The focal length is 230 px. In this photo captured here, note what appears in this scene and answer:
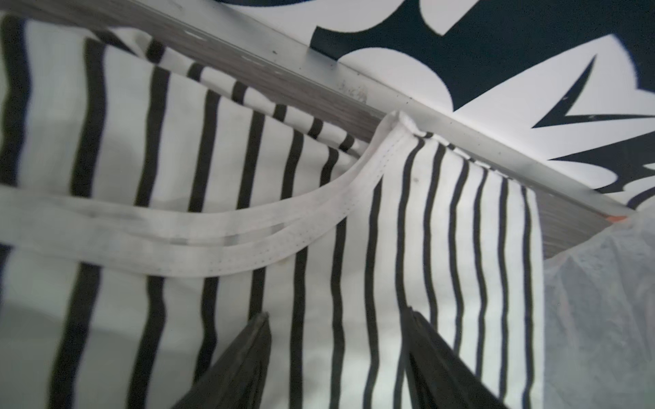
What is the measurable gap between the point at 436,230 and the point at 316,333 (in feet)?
0.291

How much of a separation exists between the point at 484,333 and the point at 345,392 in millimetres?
95

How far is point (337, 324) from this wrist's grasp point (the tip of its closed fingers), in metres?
0.021

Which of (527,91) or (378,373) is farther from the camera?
(527,91)

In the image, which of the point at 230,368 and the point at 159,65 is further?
the point at 159,65

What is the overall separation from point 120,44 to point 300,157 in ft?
0.281

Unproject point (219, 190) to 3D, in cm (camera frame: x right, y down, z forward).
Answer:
(-4.9, -0.4, 10.3)

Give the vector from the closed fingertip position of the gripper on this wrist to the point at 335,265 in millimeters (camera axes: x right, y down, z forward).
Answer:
(3, -19, 23)

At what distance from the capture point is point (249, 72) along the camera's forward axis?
0.122 metres

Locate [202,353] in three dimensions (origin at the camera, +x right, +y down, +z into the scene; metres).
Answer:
(-0.052, 0.059, 0.093)

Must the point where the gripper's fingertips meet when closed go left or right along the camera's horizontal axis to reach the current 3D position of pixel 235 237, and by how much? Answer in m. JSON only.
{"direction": "left", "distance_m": 0.042}

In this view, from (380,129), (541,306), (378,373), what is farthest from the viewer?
(541,306)

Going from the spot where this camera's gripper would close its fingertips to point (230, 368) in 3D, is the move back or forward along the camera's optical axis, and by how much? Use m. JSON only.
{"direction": "back", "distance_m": 0.034}

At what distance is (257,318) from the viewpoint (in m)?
0.089

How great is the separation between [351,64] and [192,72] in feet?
0.314

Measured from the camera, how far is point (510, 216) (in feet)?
0.538

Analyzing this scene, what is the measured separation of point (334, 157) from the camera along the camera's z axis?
0.126 metres

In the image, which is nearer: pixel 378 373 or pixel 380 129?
pixel 378 373

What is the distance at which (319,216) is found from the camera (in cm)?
11.6

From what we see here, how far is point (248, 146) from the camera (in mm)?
109

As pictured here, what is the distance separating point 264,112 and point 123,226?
0.246ft

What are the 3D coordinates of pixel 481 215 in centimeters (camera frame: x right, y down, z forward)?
(10.2, 1.0, 15.3)

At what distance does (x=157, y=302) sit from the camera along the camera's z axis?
90 mm

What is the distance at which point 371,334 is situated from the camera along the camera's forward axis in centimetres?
11.9

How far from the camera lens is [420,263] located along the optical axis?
13.4 centimetres

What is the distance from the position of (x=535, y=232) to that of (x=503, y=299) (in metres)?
0.061

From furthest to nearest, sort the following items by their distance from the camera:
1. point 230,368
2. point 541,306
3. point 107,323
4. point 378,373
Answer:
point 541,306
point 378,373
point 107,323
point 230,368
